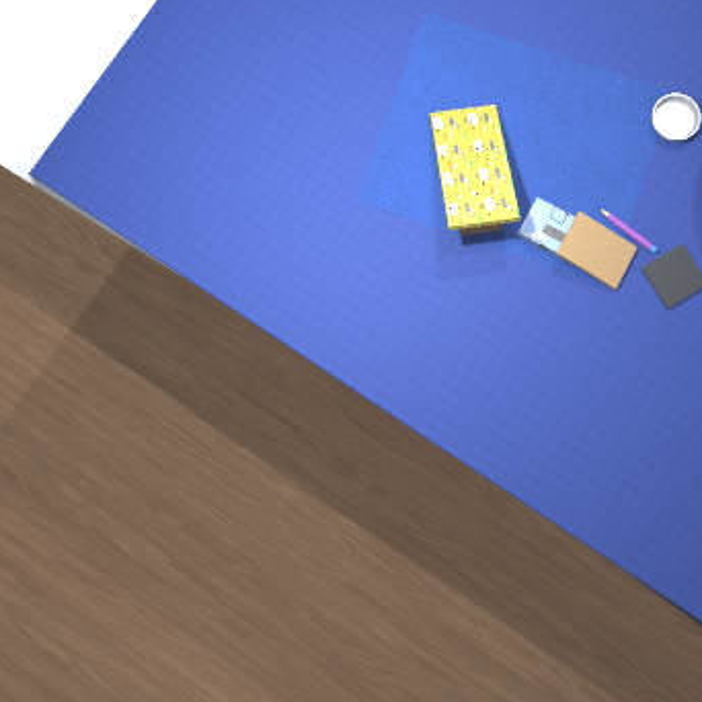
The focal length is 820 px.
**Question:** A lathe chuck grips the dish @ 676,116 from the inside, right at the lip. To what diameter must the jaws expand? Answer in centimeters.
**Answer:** 6.5 cm

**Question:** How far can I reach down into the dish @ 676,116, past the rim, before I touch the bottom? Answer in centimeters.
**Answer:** 1.2 cm

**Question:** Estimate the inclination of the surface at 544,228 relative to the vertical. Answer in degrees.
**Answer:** 90°

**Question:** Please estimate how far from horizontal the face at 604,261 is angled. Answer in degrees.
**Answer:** 15°

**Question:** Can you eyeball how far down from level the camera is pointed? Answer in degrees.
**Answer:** 82°

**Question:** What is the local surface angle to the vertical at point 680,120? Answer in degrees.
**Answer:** 89°

